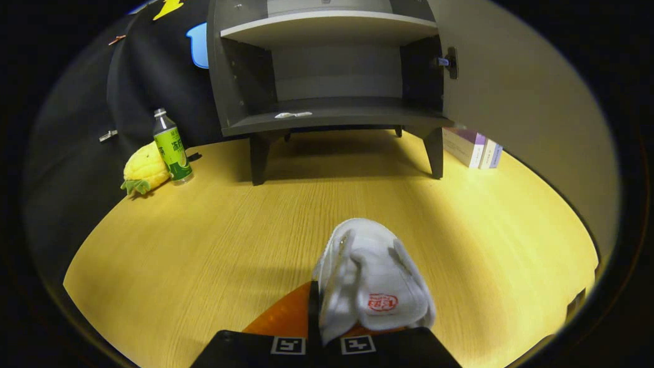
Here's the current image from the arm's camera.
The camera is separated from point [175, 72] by 49.0 centimeters.
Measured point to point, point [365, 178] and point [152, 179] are 51.6 centimeters apart.
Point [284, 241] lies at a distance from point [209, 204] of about 19.5 centimeters.
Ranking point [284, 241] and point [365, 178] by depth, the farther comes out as point [365, 178].
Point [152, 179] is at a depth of 38.4 centimeters.
